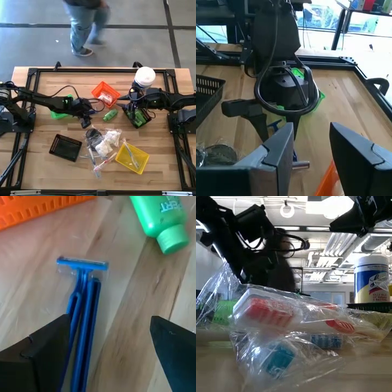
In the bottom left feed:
1. Under 1.8 inches from my fingertips to the orange basket at (1, 215)?
No
2. Give me the in-plane correction for aiming the gripper at the blue razor at (82, 302). Use inches. Just the number. Positive means right and down.
-0.8, -0.1
3. Is the green bottle at (161, 218) to your left, gripper-wise?
No
4. Up or down, and how much, to bring the fingers in line with the green bottle at (161, 218) in the wrist camera picture, in inches? Just the number. Positive means down.
-2.6
5. how much further does the gripper need to advance to be level with the blue razor at (82, 302)
Use inches. Just the number.
1.2
